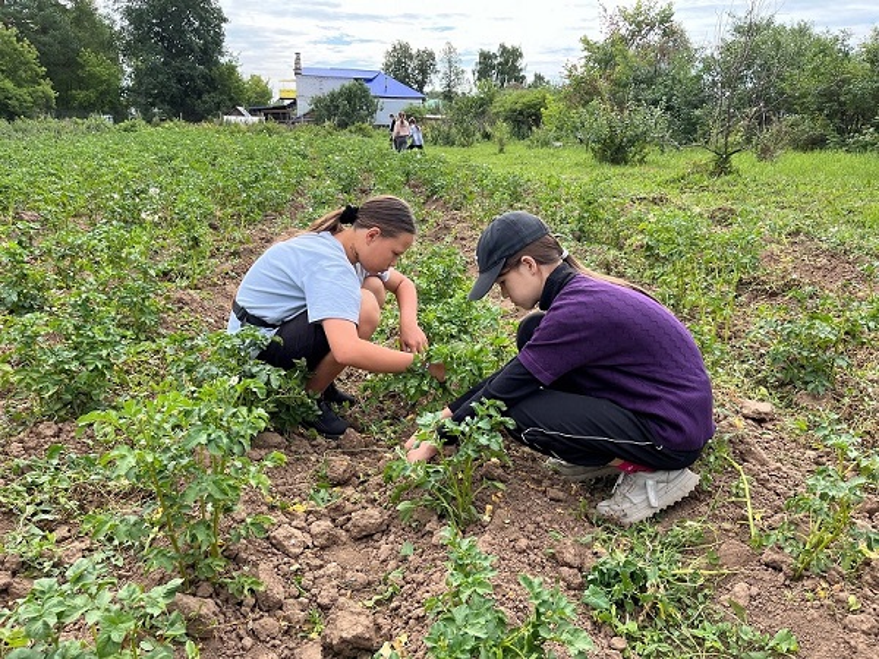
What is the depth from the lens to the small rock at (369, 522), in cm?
267.4
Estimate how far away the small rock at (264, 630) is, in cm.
213.3
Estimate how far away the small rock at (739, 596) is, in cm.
230.5
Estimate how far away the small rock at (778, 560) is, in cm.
244.3
